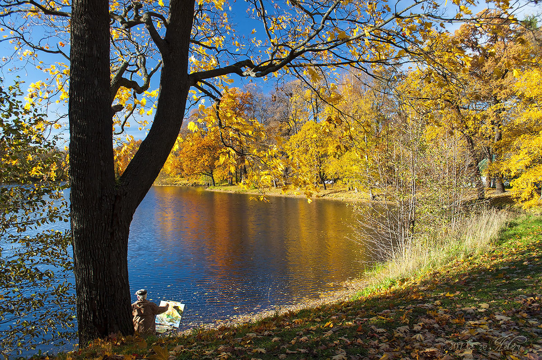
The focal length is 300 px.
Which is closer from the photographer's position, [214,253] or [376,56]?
[376,56]

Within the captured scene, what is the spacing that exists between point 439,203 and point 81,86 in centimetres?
965

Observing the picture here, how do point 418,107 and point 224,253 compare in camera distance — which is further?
point 224,253

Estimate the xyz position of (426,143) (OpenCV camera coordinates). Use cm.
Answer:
(492, -115, 962)

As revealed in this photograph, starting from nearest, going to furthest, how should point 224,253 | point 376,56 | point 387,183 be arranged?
point 376,56, point 387,183, point 224,253

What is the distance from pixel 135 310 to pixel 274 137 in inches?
131

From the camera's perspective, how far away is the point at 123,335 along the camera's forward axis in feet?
11.3

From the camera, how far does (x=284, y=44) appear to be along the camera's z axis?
383 cm

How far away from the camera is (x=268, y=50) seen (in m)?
4.77

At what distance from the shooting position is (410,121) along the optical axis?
23.8ft

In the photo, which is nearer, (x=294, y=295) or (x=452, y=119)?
(x=294, y=295)

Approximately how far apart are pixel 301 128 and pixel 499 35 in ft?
88.8

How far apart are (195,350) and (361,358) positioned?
1505 mm

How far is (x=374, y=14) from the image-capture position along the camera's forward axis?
11.9 ft

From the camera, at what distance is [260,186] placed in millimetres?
5336

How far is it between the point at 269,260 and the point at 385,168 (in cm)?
528

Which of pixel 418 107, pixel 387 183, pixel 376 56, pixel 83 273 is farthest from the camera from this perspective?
pixel 387 183

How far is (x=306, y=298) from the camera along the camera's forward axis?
8039 mm

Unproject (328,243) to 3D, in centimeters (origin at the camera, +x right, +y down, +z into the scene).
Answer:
(255, 280, 1344)

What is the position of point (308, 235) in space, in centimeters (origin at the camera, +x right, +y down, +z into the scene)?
(184, 275, 1499)

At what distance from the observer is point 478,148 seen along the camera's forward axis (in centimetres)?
1697

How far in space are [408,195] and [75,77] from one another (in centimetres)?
874

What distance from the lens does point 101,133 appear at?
3.28 meters
